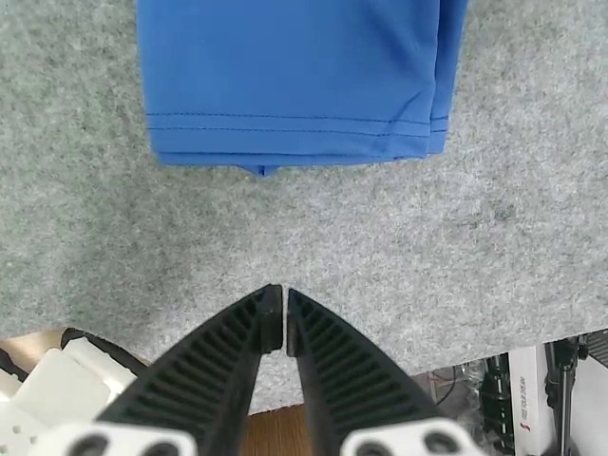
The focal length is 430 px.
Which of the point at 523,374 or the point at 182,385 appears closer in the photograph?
the point at 182,385

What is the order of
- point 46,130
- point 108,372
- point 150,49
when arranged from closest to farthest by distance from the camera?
point 150,49 < point 46,130 < point 108,372

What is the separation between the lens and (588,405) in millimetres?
1035

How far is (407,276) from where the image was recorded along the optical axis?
10.61 inches

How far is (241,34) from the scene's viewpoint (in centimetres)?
19.3

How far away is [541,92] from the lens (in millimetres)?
243

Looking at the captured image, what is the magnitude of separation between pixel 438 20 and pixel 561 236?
6.34 inches

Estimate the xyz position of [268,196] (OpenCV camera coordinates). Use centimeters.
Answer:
(-2.5, -1.8, 24.0)

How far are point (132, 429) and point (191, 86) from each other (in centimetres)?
15.7

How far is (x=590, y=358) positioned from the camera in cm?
100.4

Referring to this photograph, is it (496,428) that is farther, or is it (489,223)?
(496,428)

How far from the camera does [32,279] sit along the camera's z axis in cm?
23.8

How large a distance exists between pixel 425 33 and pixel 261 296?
0.490ft

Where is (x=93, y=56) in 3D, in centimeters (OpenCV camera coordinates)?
(-10.6, -8.3, 20.8)

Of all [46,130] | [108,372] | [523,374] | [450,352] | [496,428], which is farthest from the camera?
[496,428]

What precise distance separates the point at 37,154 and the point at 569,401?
1231 mm

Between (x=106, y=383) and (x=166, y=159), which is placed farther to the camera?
(x=106, y=383)

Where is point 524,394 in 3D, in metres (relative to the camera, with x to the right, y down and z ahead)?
(0.550, 0.432, 1.119)

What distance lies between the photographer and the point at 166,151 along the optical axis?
0.651 ft

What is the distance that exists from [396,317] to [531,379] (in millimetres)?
998

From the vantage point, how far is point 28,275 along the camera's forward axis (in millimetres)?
237

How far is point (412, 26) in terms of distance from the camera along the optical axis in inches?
7.81

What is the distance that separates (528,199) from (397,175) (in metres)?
0.085
